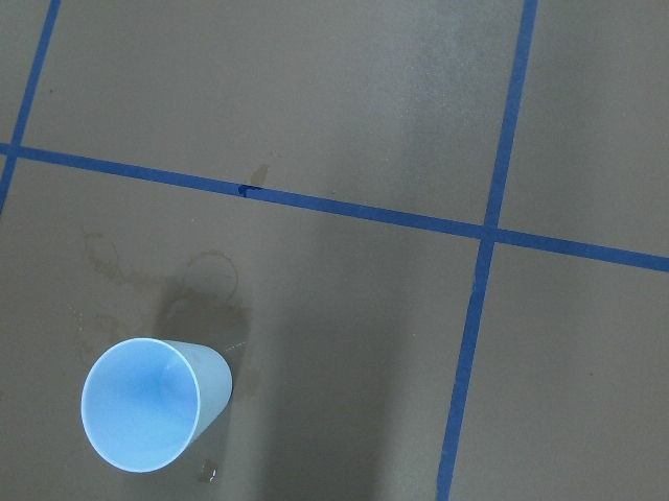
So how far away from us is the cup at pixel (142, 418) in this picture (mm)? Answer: About 333 mm from the camera.
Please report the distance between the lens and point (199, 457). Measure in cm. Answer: I'd say 36 cm.
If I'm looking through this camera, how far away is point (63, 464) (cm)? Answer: Somewhere near 37 cm.
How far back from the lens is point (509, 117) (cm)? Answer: It's roughly 36 cm from the lens.
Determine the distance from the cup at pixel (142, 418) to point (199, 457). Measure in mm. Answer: Approximately 58 mm.
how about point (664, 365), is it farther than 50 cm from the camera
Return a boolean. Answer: False
